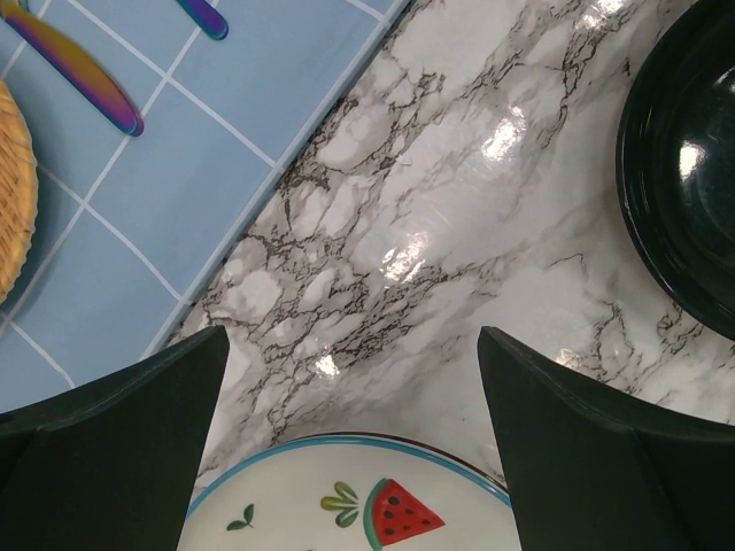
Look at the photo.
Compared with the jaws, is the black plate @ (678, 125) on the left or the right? right
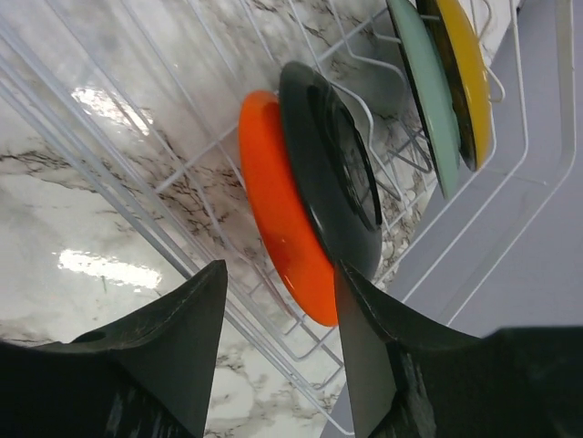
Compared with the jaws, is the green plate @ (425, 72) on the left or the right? right
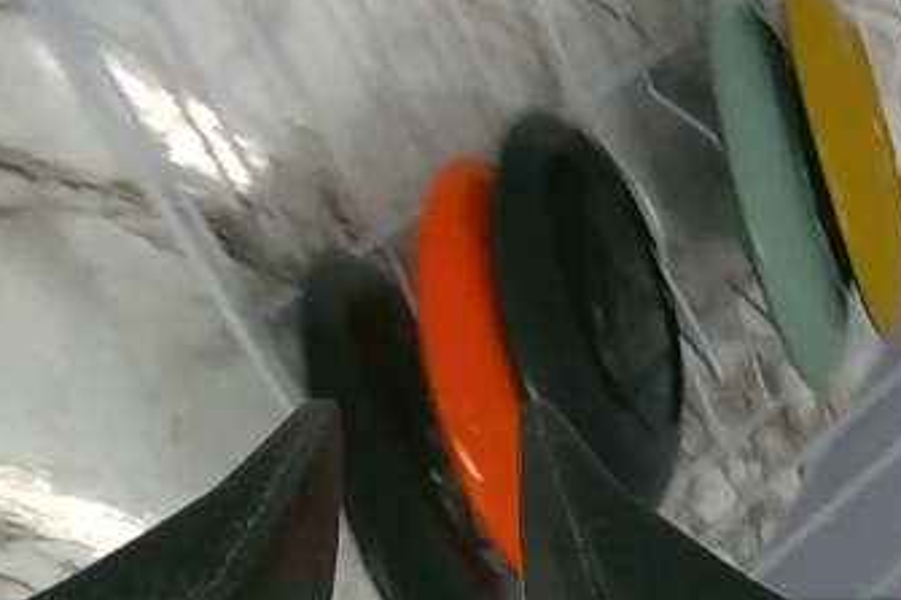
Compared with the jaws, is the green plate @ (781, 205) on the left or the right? right
